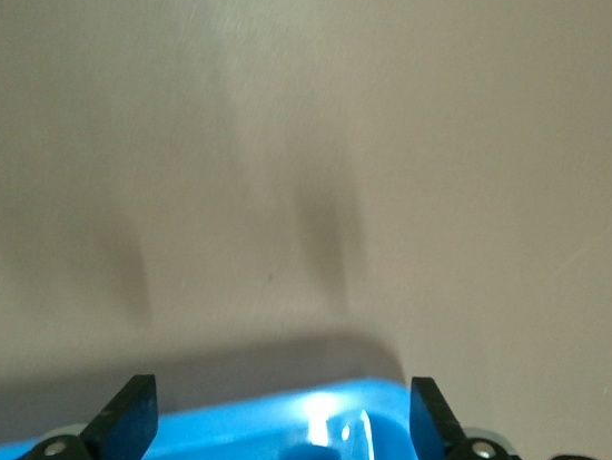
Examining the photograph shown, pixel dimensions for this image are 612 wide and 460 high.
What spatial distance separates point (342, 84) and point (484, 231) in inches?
3.98

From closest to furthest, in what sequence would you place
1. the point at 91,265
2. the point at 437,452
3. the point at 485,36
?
the point at 437,452
the point at 91,265
the point at 485,36

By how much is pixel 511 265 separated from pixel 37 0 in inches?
9.73

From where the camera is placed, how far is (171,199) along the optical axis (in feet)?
0.63

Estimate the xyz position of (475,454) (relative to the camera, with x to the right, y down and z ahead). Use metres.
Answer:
(0.041, 0.054, 0.101)

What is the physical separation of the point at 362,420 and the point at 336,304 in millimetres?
59

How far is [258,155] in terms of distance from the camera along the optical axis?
19.7cm

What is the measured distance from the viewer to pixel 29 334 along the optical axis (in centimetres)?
18.5

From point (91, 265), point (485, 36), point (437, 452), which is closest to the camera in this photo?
point (437, 452)

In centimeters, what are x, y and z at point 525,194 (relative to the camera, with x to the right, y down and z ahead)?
(11.2, -1.8, 21.8)

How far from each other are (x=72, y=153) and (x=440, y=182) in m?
0.17

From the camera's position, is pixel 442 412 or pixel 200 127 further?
pixel 200 127

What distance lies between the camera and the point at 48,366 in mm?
187

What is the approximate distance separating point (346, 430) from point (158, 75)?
186 millimetres

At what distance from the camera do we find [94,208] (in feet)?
0.61

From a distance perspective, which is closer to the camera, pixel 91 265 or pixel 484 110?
pixel 91 265

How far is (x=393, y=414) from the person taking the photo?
178mm

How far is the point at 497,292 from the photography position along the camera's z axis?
21.8 centimetres

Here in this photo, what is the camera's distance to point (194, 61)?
19.0 centimetres

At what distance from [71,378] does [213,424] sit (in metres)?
0.07

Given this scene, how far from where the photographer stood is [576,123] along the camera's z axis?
22.1cm

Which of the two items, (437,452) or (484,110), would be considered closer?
(437,452)

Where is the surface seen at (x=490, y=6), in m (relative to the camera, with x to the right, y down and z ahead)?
(0.090, -0.109, 0.210)
